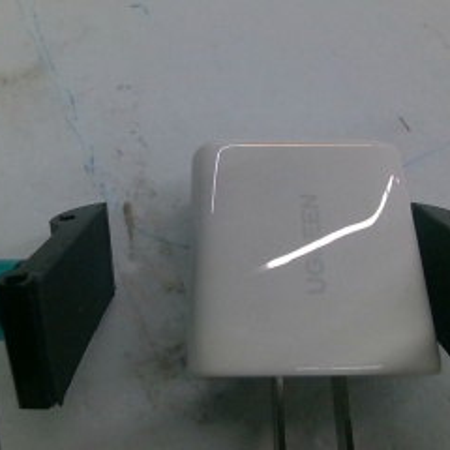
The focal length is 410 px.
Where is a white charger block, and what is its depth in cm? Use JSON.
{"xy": [310, 304], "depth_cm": 7.5}
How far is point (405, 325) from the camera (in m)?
0.068
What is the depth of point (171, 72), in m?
0.130
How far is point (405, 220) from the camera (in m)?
0.076
